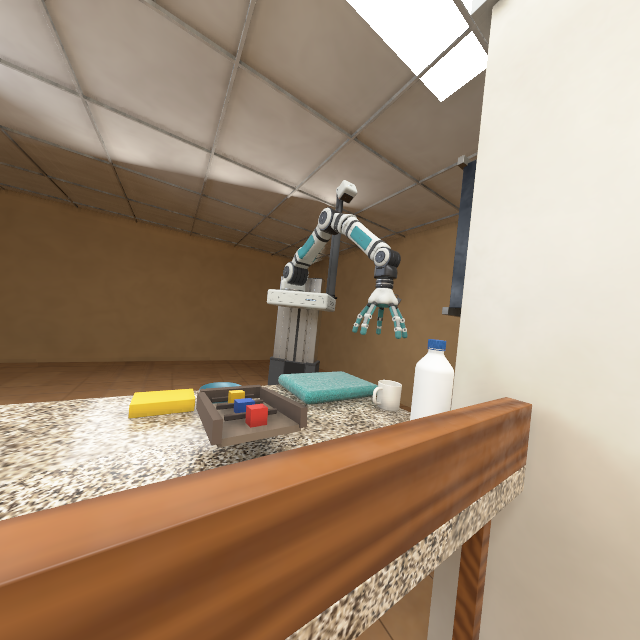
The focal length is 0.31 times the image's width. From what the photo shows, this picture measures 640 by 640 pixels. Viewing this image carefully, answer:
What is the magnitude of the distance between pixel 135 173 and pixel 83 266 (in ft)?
8.255

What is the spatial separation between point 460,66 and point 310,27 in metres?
0.845

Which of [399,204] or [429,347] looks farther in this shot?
[399,204]

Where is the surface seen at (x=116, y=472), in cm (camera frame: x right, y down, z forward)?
(-33.3, 25.0, 37.8)

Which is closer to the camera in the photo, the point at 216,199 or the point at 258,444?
the point at 258,444

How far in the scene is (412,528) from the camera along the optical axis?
29.7 centimetres

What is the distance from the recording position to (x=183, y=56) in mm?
1396

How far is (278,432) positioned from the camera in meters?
0.395

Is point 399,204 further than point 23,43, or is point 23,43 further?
point 399,204

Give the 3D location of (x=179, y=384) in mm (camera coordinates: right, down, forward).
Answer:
(-2097, 963, 3445)

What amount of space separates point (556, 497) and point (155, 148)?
3.448 m

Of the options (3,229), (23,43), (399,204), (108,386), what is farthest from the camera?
(3,229)

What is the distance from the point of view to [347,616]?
0.242 metres

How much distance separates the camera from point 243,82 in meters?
1.517

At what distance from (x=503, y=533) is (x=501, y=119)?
44.45 inches

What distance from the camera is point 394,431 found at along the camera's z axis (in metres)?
0.317

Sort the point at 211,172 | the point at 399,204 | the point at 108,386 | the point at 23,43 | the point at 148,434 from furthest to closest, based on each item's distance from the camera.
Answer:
the point at 108,386 → the point at 399,204 → the point at 211,172 → the point at 23,43 → the point at 148,434

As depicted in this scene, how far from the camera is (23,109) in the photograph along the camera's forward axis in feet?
6.345

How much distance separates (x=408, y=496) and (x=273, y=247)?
5.372 meters

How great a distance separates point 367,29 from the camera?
3.870ft

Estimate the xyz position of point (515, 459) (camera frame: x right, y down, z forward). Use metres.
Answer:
(0.411, 0.293, 0.485)

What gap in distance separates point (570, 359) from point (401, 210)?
292.0 cm

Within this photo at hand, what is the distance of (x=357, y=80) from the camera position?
1.433 m
